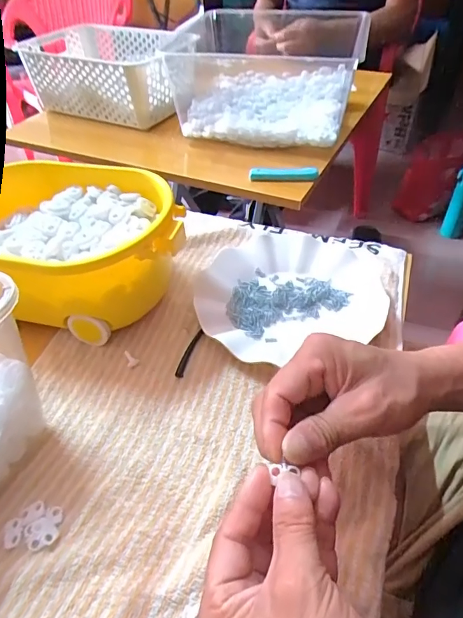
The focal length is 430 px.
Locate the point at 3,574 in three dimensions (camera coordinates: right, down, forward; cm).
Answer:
(-14.6, 17.1, 27.6)

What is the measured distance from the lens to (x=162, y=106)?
0.764 metres

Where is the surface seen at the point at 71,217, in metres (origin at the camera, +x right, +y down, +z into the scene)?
(-0.157, -0.089, 0.423)

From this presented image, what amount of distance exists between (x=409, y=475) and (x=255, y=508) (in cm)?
20.0

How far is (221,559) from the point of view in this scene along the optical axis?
0.221 meters

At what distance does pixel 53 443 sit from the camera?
1.117ft

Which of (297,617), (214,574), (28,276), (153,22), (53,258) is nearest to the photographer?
(297,617)

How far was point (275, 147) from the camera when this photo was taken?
0.690 metres

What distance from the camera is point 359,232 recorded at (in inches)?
55.21

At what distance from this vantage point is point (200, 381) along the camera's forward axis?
379 millimetres

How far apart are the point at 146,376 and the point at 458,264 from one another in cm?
125.3

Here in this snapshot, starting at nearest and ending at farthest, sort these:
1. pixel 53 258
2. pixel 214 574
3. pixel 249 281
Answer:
pixel 214 574 < pixel 53 258 < pixel 249 281

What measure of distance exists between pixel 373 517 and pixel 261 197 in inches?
17.91

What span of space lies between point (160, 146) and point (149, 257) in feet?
1.442

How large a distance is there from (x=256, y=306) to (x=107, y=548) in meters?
0.244

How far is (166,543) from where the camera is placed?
0.945 feet

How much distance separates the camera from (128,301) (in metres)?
0.387

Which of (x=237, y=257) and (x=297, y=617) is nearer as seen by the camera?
(x=297, y=617)

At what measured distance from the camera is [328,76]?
818 millimetres

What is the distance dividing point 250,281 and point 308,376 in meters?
0.212

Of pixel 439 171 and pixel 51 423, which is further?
pixel 439 171

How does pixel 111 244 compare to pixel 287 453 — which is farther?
pixel 111 244

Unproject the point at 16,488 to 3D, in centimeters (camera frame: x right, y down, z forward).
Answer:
(-15.7, 13.1, 31.5)
